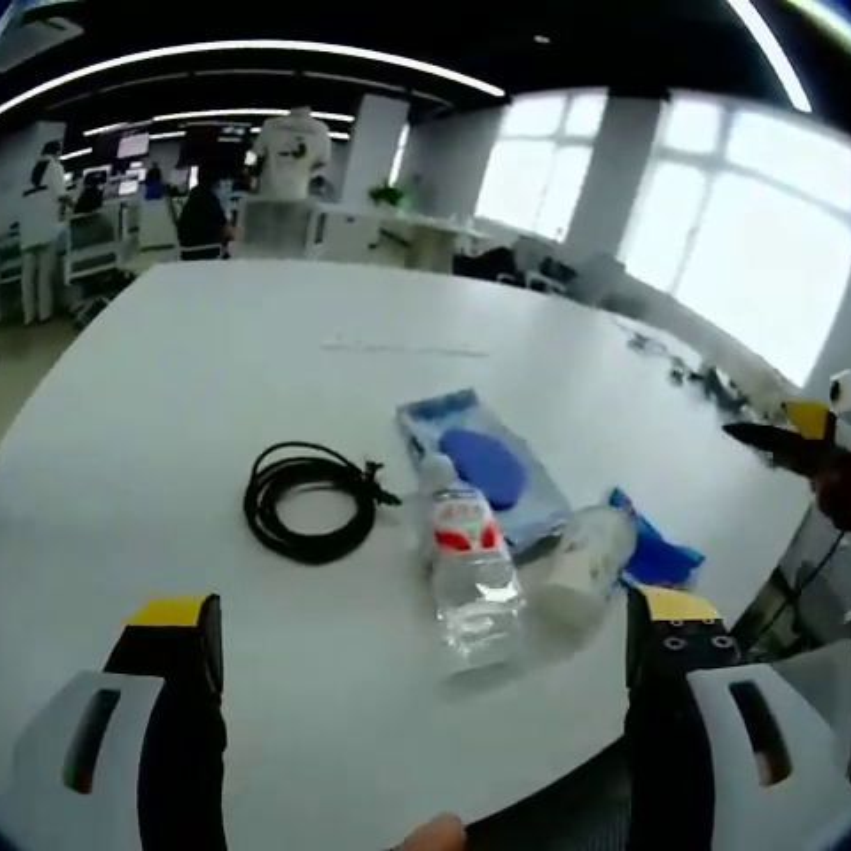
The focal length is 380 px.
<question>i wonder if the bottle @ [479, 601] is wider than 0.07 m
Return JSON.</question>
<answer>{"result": false}</answer>
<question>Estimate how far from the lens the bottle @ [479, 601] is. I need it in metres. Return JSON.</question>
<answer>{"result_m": 0.220}</answer>
